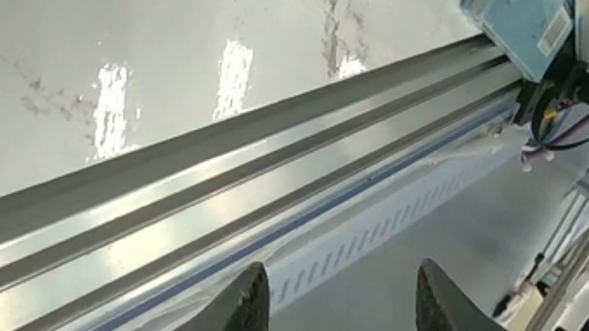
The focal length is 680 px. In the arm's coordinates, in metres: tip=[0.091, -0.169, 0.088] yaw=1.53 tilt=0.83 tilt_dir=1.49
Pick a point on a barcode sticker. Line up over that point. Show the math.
Barcode sticker: pixel (556, 30)
Spot straight below the gripper: (106, 84)
Offset right in the picture ≈ 0.279 m
Offset up in the picture ≈ -0.147 m (measured in the arm's xy plane; from this camera angle, the point appears above the landing spot)
Picture right, in the arm's axes = (cos(yaw), sin(yaw)) = (cos(1.53), sin(1.53)) = (0.041, 0.999)
Picture up, in the arm's axes = (-sin(yaw), cos(yaw)) = (-0.999, 0.041)
Move = offset right × picture right + offset up × picture up = 0.279 × (0.041, 0.999) + (-0.147) × (-0.999, 0.041) = (0.158, 0.273) m
New position = tip + move = (0.091, -0.169) + (0.158, 0.273) = (0.249, 0.104) m
Distance to move = √(0.158² + 0.273²) = 0.315 m
Lined up to begin with (within 0.02 m)? 0.315 ≥ 0.02, so no
